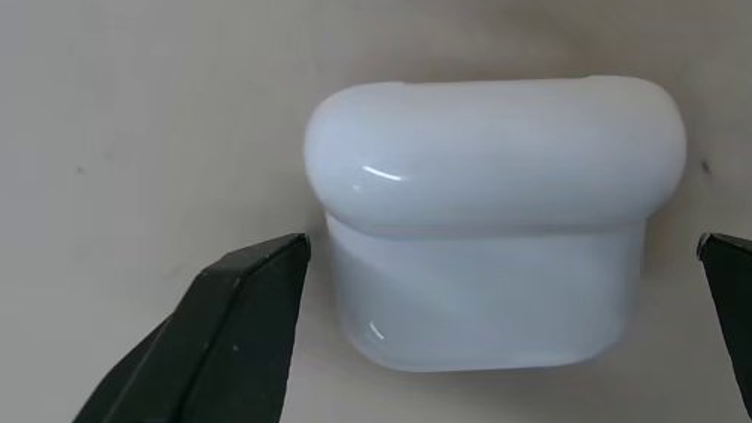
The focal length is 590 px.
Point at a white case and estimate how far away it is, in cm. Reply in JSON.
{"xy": [494, 224], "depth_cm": 8.1}
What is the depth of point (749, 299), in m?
0.084
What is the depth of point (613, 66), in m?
0.093
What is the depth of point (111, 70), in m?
0.090
